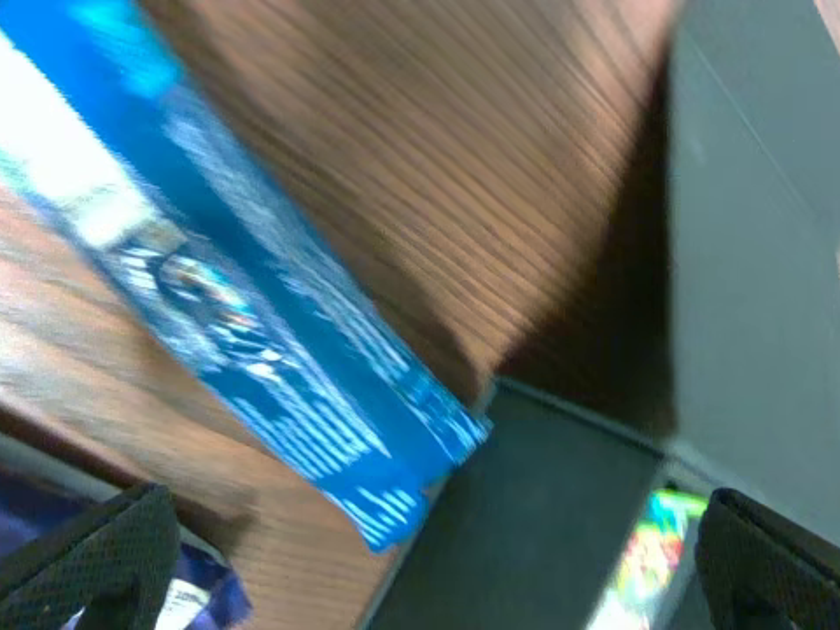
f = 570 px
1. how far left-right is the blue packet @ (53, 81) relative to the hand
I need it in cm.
left by 6.8
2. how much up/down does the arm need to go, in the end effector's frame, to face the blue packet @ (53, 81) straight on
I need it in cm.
up by 6.6
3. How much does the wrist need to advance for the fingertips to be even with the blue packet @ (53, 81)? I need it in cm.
3.9
